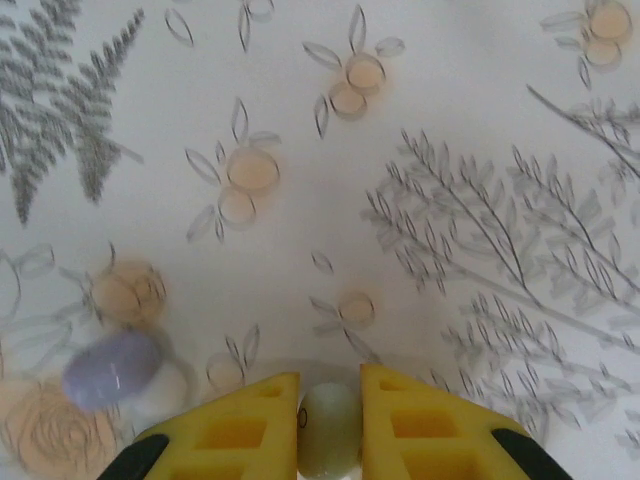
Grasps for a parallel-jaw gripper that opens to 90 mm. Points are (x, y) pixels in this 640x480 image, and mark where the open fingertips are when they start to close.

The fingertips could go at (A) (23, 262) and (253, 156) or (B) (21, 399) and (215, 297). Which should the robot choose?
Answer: B

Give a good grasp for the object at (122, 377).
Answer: [[80, 300], [186, 451]]

